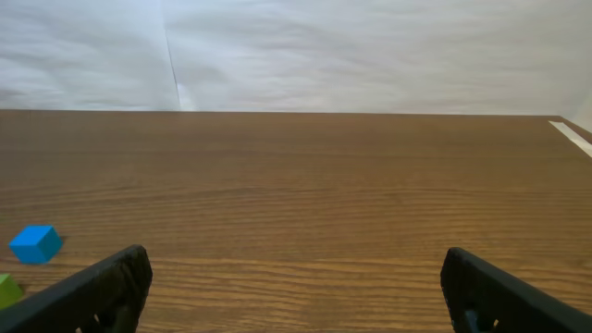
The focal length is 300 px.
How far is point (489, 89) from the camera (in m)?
0.609
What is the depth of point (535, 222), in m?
0.366
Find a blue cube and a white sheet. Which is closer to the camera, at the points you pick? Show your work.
Blue cube: at (35, 245), depth ≈ 29.3 cm
White sheet: at (85, 60), depth ≈ 58.1 cm
Depths: 29.3 < 58.1
Answer: blue cube
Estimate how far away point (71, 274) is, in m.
0.296
